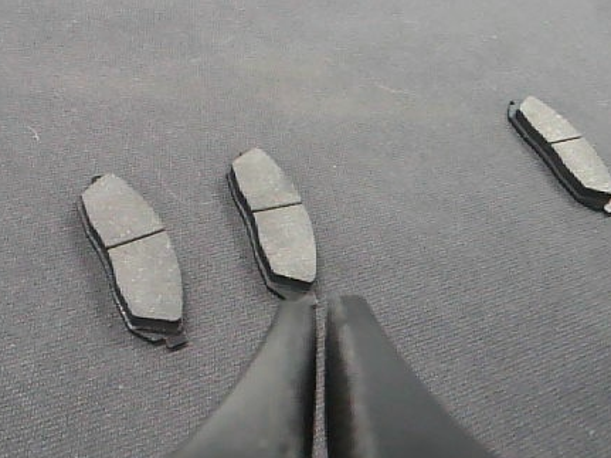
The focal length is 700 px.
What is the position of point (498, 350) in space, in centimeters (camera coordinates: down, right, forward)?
(6.7, 10.6, 39.2)

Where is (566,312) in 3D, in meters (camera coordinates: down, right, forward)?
(0.049, 0.155, 0.419)

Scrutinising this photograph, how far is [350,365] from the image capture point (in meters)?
0.099

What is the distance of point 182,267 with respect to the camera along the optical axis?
0.384 meters

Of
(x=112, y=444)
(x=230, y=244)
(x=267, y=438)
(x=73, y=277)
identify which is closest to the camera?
(x=267, y=438)

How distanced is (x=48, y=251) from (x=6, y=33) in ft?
0.623

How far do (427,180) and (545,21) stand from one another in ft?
0.902

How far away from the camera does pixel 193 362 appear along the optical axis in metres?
0.351

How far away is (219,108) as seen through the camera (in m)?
0.469

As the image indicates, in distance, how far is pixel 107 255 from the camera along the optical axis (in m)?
0.367

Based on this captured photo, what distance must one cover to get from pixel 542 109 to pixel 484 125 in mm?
48

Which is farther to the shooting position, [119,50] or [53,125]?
[119,50]

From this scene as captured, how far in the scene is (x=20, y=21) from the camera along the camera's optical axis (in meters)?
0.484

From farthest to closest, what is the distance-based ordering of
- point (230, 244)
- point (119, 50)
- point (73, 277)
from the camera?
point (119, 50), point (230, 244), point (73, 277)

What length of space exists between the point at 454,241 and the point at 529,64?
22.9 centimetres

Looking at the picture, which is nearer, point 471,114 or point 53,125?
point 53,125

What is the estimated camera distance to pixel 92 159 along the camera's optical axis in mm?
418

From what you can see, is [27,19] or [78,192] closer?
[78,192]

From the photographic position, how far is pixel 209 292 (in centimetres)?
37.8

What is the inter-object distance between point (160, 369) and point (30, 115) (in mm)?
189

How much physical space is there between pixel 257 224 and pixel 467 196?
15.1 cm

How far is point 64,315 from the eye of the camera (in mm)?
353

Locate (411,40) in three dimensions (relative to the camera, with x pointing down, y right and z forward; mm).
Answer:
(-157, 89, 570)
